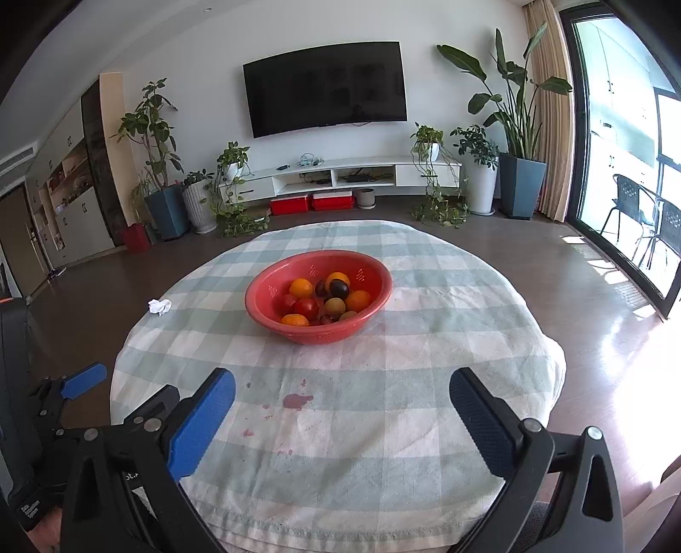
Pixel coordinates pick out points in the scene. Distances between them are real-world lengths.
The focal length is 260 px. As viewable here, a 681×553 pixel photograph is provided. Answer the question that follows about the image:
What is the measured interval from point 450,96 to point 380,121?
0.698 meters

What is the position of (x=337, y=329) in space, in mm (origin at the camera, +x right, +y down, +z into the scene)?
(-5, 35, 276)

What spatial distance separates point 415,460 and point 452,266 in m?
0.363

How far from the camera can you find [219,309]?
42.1cm

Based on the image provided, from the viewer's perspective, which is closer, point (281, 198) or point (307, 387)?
point (307, 387)

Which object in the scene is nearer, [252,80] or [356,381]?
[356,381]

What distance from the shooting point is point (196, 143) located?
6.405 ft

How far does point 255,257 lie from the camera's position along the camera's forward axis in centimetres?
57.9

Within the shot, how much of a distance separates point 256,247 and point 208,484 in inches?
21.63

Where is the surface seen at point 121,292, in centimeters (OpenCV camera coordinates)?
(-184.1, -3.0, 161.6)

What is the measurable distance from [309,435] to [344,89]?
229.3 cm

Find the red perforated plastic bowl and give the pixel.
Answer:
(264, 310)

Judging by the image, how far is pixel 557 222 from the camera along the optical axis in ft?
6.309

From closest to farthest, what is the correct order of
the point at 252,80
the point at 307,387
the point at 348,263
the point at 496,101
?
1. the point at 307,387
2. the point at 348,263
3. the point at 496,101
4. the point at 252,80

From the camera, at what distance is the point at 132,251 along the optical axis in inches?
87.09

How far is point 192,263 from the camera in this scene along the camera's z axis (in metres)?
1.792

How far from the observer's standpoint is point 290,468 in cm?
20.3

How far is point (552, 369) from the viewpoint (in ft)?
0.822
